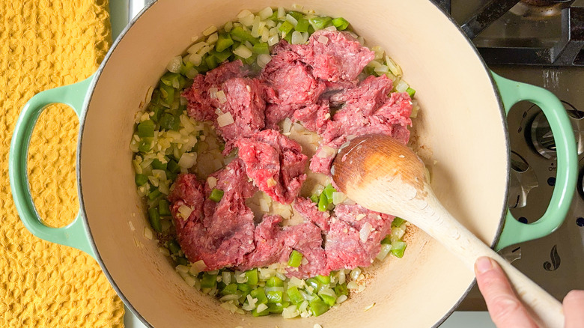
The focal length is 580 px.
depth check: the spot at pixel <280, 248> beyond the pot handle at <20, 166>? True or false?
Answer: True
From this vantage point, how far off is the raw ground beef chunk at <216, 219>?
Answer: Around 0.453 meters
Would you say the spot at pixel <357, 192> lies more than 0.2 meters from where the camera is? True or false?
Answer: True
